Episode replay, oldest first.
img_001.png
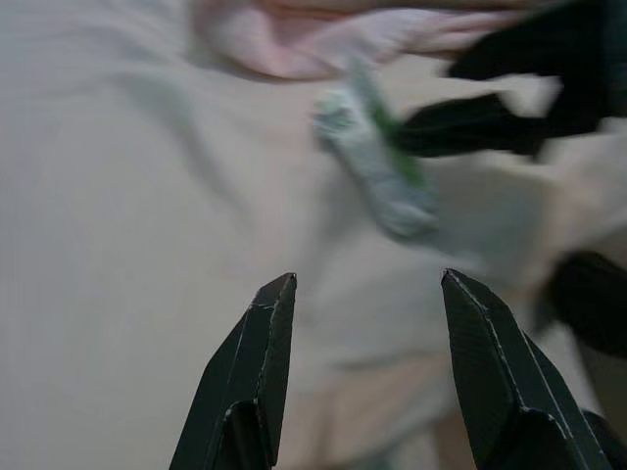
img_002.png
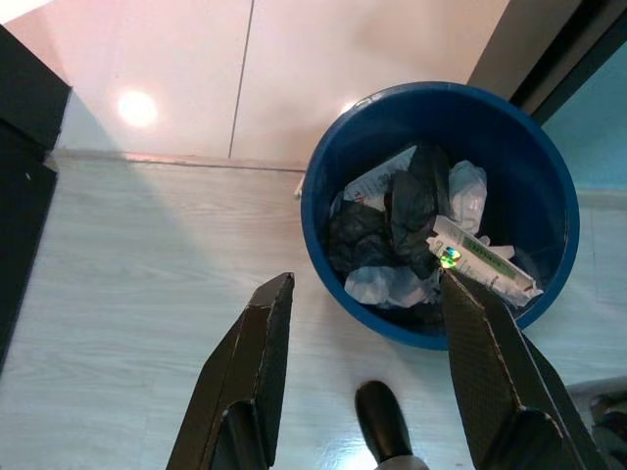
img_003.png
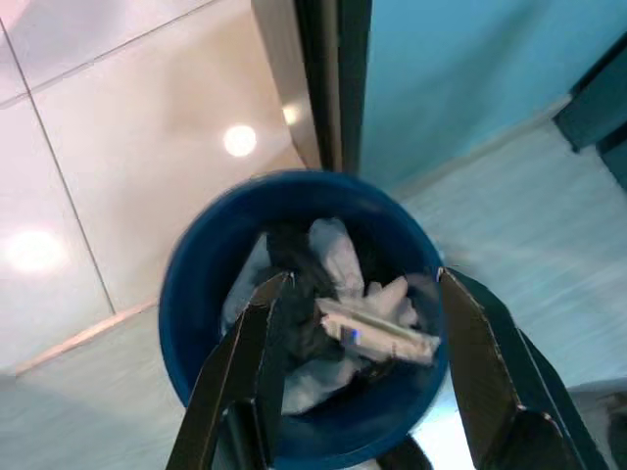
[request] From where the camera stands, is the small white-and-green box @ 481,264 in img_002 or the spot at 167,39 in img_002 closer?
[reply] the small white-and-green box @ 481,264 in img_002
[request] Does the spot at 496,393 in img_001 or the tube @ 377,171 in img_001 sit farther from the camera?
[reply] the tube @ 377,171 in img_001
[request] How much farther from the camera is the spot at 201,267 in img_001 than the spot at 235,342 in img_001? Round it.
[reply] 13 cm
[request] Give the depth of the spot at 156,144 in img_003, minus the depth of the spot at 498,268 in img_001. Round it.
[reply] 60 cm
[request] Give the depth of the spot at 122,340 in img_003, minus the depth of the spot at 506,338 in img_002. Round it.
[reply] 64 cm
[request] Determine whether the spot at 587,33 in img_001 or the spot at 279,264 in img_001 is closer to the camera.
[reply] the spot at 587,33 in img_001
